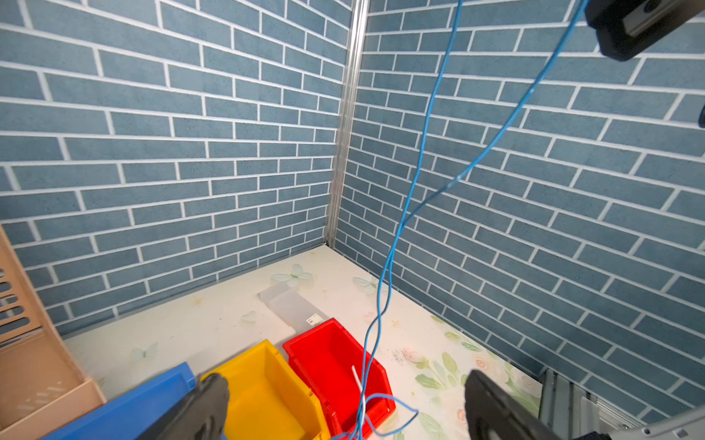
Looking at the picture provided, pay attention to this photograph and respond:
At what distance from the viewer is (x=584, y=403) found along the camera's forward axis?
514mm

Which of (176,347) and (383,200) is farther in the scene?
(383,200)

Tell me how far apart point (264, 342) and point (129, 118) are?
0.431 metres

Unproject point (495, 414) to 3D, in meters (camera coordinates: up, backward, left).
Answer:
(-0.049, -0.073, -0.045)

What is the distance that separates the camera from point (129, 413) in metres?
0.294

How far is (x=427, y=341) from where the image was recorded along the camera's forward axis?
0.590 metres

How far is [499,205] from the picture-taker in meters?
0.562

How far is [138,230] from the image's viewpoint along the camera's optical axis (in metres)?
0.501

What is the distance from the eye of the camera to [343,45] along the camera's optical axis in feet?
2.233

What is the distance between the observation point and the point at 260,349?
0.414 metres

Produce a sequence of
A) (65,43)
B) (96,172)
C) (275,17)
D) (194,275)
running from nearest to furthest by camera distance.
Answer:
(65,43), (96,172), (275,17), (194,275)

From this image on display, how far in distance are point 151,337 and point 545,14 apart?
922mm

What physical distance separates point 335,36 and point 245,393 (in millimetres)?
792

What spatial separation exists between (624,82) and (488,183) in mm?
238

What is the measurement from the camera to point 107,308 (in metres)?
0.515

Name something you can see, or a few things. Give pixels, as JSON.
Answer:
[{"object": "blue cable", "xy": [389, 263]}]

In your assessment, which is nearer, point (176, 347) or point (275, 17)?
point (176, 347)

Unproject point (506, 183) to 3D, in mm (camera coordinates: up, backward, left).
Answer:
(107, -542, -356)
